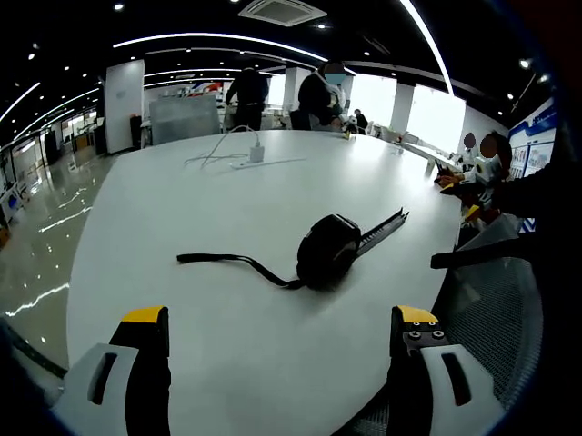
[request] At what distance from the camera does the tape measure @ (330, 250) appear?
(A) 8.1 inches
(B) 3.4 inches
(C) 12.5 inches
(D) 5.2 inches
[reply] (A)
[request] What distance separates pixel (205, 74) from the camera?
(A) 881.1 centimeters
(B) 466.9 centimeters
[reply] (B)
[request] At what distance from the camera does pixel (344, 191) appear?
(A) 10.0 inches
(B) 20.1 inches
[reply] (B)
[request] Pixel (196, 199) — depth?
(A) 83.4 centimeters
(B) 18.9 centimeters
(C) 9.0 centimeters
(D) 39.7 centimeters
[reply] (D)
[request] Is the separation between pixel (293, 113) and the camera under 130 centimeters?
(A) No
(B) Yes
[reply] (A)
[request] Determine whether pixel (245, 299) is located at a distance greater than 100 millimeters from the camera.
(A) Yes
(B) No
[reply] (A)
